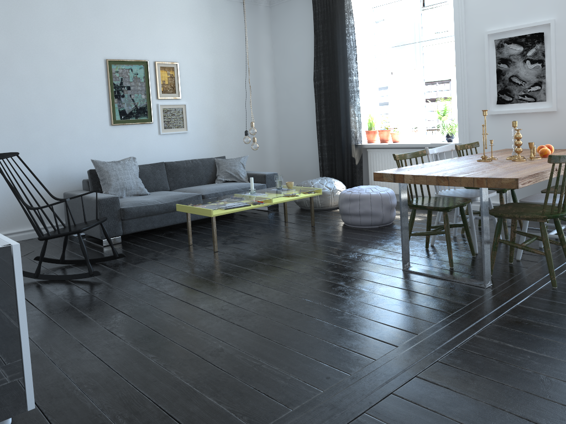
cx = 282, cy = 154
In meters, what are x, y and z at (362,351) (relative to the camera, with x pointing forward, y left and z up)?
(2.32, -0.38, -0.94)

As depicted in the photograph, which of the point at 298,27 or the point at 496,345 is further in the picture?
the point at 298,27

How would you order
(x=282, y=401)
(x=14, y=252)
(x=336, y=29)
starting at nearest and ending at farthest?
(x=14, y=252) < (x=282, y=401) < (x=336, y=29)

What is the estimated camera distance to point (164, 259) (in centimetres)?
418

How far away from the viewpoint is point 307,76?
7.27 m

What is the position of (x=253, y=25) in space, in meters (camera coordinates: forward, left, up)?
(7.53, 0.45, 1.99)

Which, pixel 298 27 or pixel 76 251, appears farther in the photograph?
pixel 298 27

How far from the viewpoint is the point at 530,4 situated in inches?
192

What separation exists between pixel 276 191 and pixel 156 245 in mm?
6329

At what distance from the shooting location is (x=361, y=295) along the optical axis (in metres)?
3.05

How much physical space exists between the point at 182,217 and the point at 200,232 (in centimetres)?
32

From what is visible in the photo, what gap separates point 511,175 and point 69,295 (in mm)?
3019

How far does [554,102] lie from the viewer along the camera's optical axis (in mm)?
4771

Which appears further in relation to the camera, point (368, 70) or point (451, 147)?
point (368, 70)

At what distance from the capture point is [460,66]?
5463 millimetres

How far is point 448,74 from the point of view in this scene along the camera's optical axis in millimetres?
6126

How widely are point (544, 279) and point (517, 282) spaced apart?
199mm

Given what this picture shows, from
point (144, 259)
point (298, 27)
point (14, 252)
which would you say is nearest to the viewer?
point (14, 252)

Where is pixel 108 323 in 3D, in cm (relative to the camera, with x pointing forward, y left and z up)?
(285, 102, -99)

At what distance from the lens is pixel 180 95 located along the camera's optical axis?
6644 millimetres

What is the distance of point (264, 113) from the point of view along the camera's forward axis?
302 inches

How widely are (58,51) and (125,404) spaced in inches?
184

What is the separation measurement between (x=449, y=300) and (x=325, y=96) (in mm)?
4306
